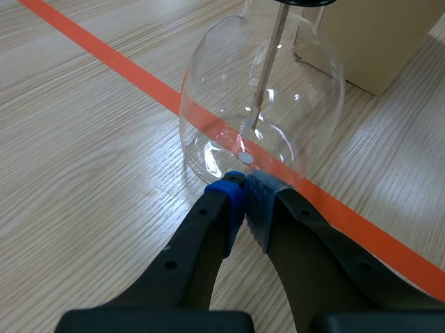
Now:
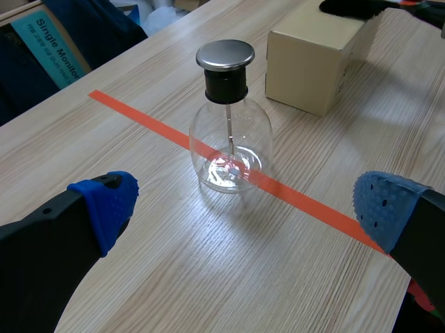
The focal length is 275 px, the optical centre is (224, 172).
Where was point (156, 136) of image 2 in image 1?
[120, 80]
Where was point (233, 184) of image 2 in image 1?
hidden
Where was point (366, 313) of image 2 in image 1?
out of view
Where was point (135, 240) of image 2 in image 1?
[49, 266]
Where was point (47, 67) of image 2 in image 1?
out of view
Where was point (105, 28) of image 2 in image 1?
out of view
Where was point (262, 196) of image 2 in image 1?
hidden
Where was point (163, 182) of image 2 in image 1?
[119, 159]
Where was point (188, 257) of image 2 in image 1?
hidden
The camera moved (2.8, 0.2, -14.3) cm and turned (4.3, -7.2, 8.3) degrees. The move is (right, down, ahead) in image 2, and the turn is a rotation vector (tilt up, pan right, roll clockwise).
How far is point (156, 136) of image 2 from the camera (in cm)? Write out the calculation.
In image 1: (120, 80)
Lens distortion: small
With the camera's turn undone = (120, 80) rotated by (-4.3, 7.2, -8.3) degrees = (150, 118)
Disparity in y = 118 - 136 = -18 px
Pixels from centre = 118 - 172 = -54 px
Depth = (focal length * move down - pixels from centre * move ahead) / disparity = (275 * 0.2 - (-54) * (-14.3)) / (-18) = (55 - 772.2) / (-18) = -717.2 / (-18) = 39.8 cm
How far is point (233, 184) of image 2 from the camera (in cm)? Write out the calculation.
In image 1: hidden, so can't triangulate
Depth ~ 30.3 cm
